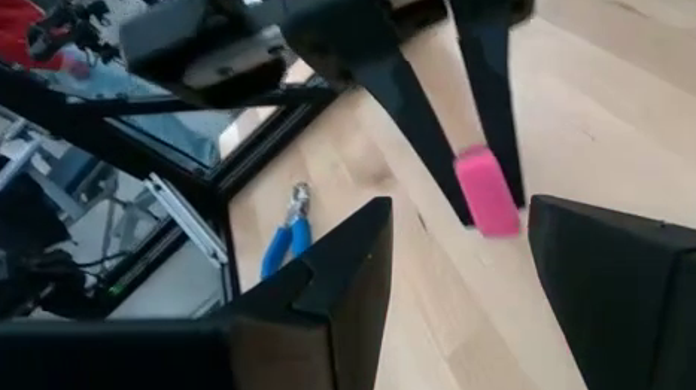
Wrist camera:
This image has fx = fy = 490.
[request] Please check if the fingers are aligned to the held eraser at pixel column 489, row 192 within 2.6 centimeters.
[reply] yes
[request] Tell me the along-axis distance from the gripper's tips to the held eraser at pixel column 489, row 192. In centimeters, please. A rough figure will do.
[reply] Approx. 3 centimeters.
